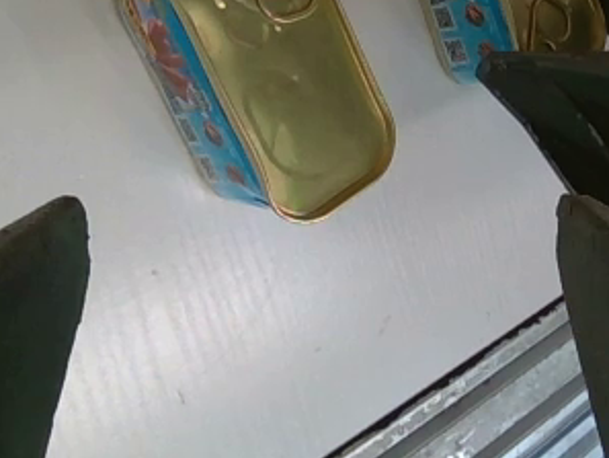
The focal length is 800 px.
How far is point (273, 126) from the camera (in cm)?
25.2
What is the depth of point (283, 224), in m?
0.310
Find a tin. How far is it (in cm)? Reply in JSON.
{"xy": [232, 15], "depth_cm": 24.5}
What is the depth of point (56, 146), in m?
0.261
